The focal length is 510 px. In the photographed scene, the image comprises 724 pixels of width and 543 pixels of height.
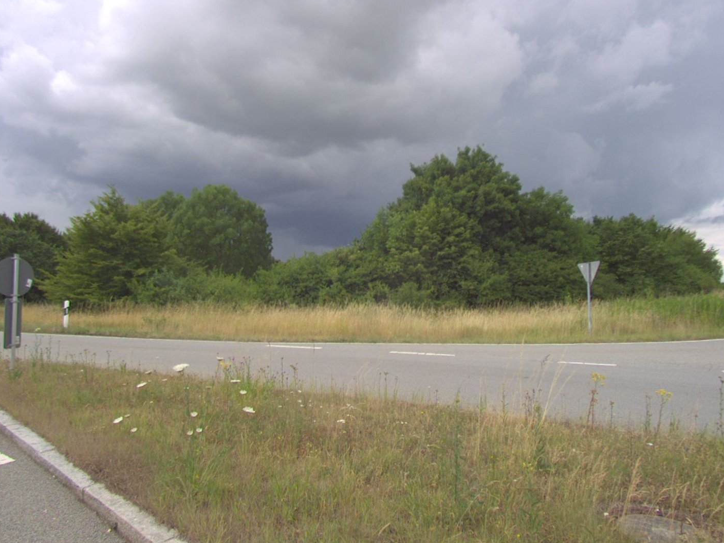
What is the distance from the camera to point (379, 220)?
29.1 meters

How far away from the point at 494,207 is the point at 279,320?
52.9ft

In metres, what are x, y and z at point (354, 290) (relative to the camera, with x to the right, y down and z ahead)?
(-0.44, 0.98, 26.86)

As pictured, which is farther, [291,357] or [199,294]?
[199,294]

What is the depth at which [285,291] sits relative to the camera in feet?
87.9

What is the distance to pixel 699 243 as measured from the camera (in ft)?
118

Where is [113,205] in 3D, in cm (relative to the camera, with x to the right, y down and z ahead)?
(-1297, -334, 2608)

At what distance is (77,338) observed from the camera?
15.2m

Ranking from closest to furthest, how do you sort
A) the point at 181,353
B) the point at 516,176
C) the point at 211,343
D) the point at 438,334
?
the point at 181,353 < the point at 211,343 < the point at 438,334 < the point at 516,176

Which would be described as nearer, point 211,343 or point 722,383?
point 722,383

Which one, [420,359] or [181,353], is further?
[181,353]

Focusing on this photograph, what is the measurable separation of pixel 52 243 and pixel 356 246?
31936mm

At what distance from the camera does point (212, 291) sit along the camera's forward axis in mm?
25283

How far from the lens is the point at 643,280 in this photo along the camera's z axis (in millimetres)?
33625

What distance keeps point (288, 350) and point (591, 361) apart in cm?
633

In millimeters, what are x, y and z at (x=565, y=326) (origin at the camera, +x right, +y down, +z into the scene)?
(6772, 1784, 17510)

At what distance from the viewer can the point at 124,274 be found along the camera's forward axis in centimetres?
2548

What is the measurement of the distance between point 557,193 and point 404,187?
975 centimetres

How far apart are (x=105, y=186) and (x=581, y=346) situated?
75.6ft

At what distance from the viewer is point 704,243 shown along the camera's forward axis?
119ft

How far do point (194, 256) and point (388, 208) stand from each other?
12986mm

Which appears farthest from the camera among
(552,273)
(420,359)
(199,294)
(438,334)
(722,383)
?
(552,273)

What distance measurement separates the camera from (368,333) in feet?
54.2
